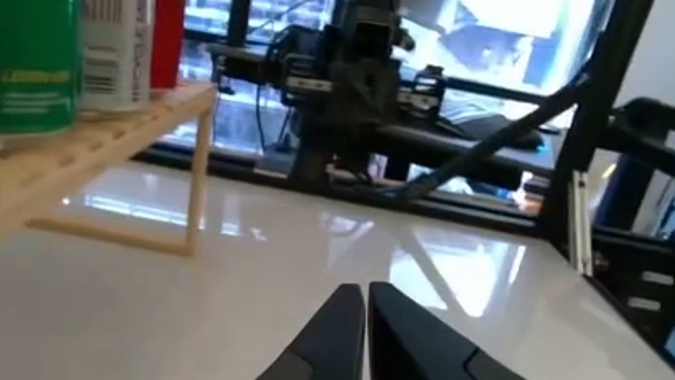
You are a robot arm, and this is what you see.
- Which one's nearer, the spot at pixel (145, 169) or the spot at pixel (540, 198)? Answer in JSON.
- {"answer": "spot at pixel (145, 169)"}
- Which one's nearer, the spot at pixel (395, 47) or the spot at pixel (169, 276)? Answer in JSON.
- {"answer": "spot at pixel (169, 276)"}
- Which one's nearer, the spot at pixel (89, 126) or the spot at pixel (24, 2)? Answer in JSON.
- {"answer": "spot at pixel (24, 2)"}
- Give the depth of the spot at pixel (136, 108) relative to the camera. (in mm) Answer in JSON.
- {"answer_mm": 275}
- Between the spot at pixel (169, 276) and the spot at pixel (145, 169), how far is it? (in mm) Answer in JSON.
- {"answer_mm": 285}
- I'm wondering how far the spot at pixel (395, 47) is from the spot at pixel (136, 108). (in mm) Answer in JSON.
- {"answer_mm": 390}
